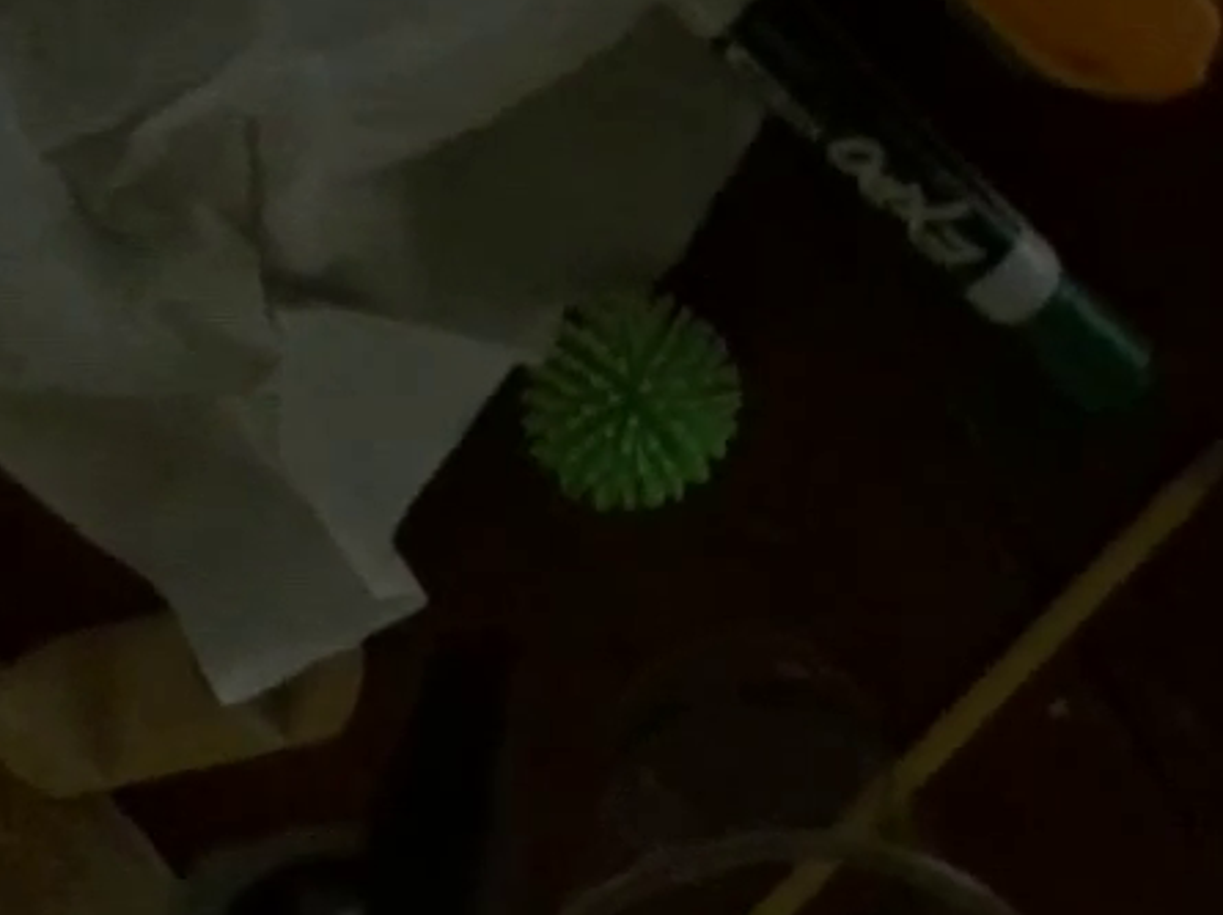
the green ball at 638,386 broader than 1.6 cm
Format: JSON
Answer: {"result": true}
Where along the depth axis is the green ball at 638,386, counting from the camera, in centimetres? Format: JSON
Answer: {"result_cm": 34.8}
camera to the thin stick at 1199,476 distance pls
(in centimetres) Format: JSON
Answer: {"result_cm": 38.8}
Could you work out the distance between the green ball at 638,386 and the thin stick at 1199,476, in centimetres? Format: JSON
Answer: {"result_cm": 11.5}
